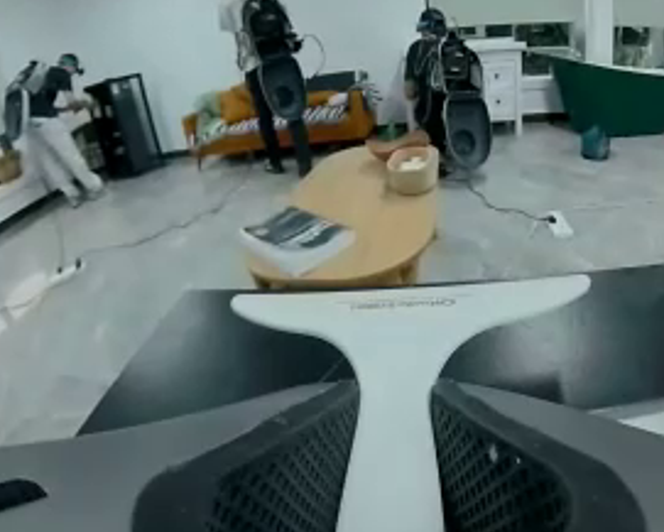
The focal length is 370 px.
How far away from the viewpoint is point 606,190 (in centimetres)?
164.9

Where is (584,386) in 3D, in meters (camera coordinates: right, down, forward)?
(0.110, 0.058, 0.143)

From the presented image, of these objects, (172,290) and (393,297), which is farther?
(172,290)

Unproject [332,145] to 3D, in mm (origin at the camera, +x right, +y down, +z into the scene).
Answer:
(-16, -1034, 3105)

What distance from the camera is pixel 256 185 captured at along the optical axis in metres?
2.772

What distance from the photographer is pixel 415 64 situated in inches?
81.85

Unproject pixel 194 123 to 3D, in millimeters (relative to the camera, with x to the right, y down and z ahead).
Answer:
(-1299, -1268, 3223)

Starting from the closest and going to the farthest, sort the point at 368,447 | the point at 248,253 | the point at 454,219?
the point at 368,447 → the point at 248,253 → the point at 454,219

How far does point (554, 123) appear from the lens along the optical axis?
2706 millimetres

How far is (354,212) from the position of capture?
1.019 metres

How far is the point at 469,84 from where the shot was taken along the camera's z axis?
1.885m

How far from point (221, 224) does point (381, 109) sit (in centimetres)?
193.7

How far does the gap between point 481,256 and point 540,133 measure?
6.027ft

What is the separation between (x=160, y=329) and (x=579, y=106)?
3.144m

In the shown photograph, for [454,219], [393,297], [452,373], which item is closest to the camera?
[393,297]

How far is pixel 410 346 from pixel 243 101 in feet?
11.404

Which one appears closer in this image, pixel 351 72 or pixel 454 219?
pixel 454 219

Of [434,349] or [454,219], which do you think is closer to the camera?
[434,349]

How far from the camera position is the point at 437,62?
188.4cm

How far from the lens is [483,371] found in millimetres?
166

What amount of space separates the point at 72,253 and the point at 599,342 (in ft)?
9.667

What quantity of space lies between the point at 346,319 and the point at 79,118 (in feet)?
15.112

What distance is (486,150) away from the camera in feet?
6.343
